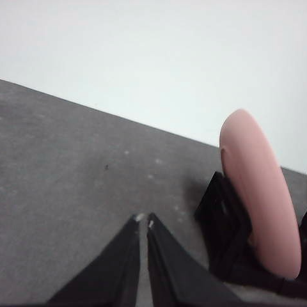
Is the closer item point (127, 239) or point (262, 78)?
point (127, 239)

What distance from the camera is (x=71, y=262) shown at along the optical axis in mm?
284

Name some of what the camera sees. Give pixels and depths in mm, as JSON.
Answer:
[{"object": "pink plate", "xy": [260, 191], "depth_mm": 272}]

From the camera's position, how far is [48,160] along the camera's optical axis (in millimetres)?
438

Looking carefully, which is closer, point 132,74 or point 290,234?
point 290,234

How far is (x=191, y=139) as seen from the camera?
2.473ft

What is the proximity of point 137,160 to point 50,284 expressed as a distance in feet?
1.00

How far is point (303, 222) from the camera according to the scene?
1.458ft

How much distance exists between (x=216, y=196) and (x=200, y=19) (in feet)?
1.44

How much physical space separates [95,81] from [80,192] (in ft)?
1.27

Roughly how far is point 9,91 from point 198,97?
1.441 ft

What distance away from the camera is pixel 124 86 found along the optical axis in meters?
0.70

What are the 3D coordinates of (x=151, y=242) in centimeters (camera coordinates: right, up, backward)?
(-0.1, -3.0, -9.8)

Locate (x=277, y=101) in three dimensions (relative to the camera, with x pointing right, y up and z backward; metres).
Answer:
(0.303, 0.128, -0.725)

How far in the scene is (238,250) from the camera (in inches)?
12.60

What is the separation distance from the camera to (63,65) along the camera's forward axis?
683 mm

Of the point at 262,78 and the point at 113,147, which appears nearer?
the point at 113,147

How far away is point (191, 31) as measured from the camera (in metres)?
0.66
